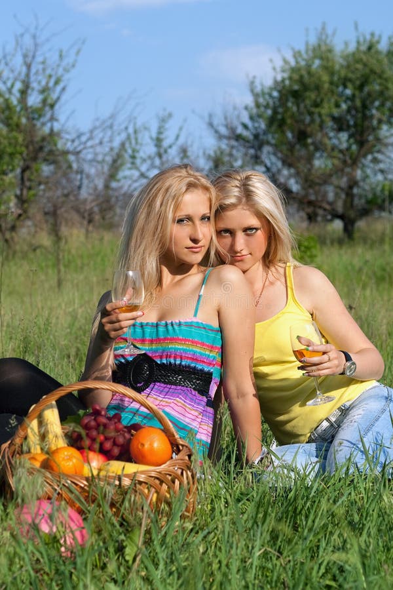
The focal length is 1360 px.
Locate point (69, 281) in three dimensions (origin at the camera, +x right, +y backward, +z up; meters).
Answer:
(-1.60, -17.16, 0.17)

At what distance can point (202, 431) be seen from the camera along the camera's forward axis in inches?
240

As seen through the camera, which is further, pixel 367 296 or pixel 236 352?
pixel 367 296

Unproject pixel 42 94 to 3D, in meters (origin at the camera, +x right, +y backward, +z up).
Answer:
(-2.87, -25.30, 3.74)

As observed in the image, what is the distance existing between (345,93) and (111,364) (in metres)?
32.3

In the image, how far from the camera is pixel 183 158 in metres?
39.4

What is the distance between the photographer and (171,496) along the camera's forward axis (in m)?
4.49

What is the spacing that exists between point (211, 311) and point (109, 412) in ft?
2.24

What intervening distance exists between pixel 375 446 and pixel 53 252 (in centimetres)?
1575

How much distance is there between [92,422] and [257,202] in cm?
219

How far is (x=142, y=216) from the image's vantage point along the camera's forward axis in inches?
262

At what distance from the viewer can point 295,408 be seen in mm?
6645

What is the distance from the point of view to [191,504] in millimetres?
4711

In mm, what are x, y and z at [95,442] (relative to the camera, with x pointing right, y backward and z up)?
(-360, -4840, -526)

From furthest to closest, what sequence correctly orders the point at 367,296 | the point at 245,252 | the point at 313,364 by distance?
1. the point at 367,296
2. the point at 245,252
3. the point at 313,364

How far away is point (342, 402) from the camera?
6574 mm

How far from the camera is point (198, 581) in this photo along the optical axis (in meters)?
3.72

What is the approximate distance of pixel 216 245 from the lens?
6.81 m

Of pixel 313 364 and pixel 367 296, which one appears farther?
pixel 367 296

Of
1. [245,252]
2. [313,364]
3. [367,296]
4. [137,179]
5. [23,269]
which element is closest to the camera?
[313,364]

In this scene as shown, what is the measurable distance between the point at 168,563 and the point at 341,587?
1.73ft

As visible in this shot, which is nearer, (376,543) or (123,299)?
(376,543)

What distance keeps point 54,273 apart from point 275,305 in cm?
1318
